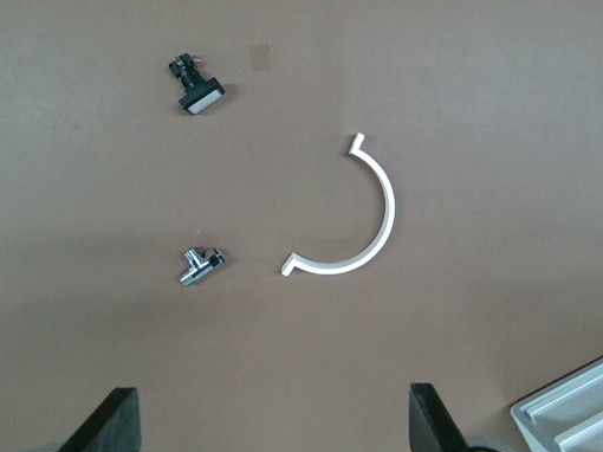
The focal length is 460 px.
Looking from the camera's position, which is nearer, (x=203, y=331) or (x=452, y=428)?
(x=452, y=428)

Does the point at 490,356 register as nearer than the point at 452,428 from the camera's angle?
No

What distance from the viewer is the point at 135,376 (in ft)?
1.974

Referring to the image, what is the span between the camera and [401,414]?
620mm

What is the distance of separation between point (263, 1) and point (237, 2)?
31 mm

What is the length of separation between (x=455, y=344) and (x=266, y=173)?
33.6 cm

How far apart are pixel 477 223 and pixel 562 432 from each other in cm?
29.0

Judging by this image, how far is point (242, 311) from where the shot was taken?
593 mm

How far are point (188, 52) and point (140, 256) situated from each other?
25.6cm

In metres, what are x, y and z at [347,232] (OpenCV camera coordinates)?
(0.058, 0.008, 0.580)

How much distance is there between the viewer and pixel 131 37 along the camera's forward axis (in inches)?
21.19

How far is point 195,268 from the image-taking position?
22.30 inches

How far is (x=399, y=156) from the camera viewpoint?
0.567 m

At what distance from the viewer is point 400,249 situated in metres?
0.585

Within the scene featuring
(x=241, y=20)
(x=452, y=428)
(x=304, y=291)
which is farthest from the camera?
(x=304, y=291)

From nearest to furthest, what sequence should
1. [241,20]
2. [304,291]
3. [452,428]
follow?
[452,428] → [241,20] → [304,291]

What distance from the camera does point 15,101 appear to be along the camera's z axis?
1.792 ft

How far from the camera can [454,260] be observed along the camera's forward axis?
1.932ft

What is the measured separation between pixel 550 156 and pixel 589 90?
0.304ft

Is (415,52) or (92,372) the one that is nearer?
(415,52)

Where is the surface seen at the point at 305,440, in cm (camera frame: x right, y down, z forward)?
(0.6, 29.2, 62.2)

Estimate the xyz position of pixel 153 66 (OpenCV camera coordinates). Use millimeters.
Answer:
(-177, -190, 544)

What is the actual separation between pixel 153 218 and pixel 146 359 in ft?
0.610
